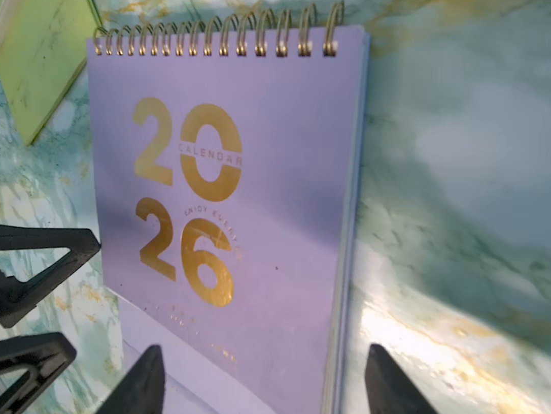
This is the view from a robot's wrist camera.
**Question:** gripper needs to avoid the calendar itself — move left or right?
**Answer:** Right

**Question:** Which vertical direction in the image is the spiral binding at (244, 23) from the calendar itself? Answer up or down.
**Answer:** Up

**Question:** Suppose the gripper extends 10cm forward. Do the fingertips end up short of the point level with the calendar itself? Reply YES or NO.
**Answer:** NO

